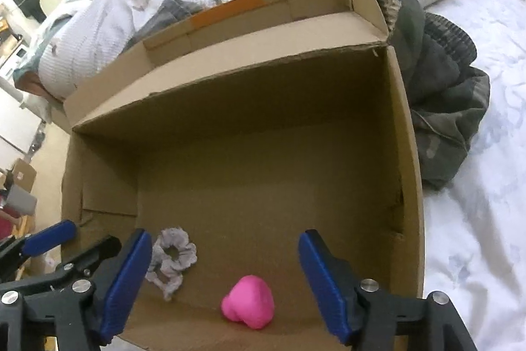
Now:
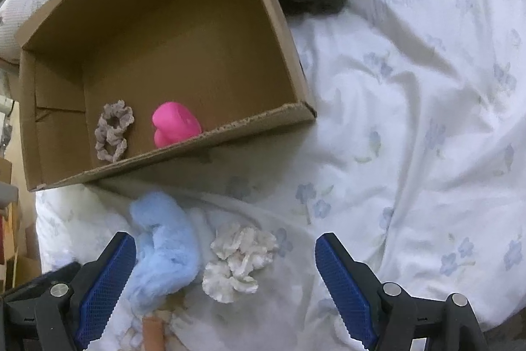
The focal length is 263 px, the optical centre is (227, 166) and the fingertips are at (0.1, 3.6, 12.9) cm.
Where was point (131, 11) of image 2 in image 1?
[215, 129]
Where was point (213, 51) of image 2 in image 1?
[307, 220]
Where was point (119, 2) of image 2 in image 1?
[206, 120]
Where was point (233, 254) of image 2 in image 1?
out of view
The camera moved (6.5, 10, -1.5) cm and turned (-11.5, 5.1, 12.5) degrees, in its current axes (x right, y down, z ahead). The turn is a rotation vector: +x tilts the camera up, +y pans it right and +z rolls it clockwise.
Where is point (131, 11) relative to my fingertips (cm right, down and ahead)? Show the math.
Match in image 1: (215, 129)
Lens distortion: too large to triangulate
Depth ≈ 24.9 cm
Right of the camera ≈ -11.0 cm
Down from the camera ≈ -17.8 cm
From the fingertips = (right, down, depth) - fingertips = (-11.0, -17.8, 24.9) - (0.1, 3.6, 12.9) = (-11.1, -21.4, 12.0) cm
Between the fingers? no
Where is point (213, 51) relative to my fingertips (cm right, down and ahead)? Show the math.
Match in image 1: (307, 220)
Lens distortion: too large to triangulate
Depth ≈ 23.4 cm
Right of the camera ≈ -1.3 cm
Down from the camera ≈ -11.0 cm
From the fingertips = (right, down, depth) - fingertips = (-1.3, -11.0, 23.4) - (0.1, 3.6, 12.9) = (-1.4, -14.6, 10.5) cm
Between the fingers? no
